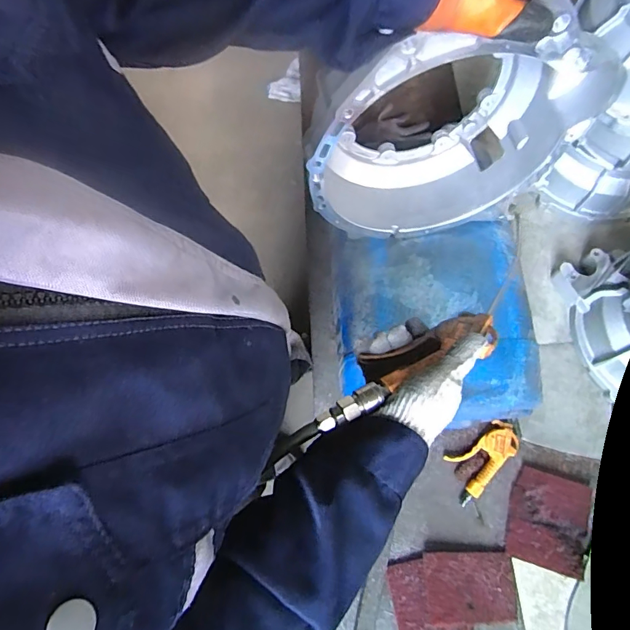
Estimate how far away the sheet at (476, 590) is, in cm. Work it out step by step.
Edges: (425, 591), (515, 590)
Physical span ≈ 14.8 cm
Span in the image = √((515 - 425)² + (591 - 590)²) = 90 px
Focal length ≈ 450 px
Distance from the camera = focal length × physical span / span in the image = 450 × 14.8 / 90 = 74.0 cm
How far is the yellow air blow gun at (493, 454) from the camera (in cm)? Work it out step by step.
Edges: (512, 423), (462, 505)
Physical span ≈ 17.1 cm
Span in the image = √((512 - 462)² + (505 - 423)²) = 96 px
Distance from the camera = focal length × physical span / span in the image = 450 × 17.1 / 96 = 80.2 cm
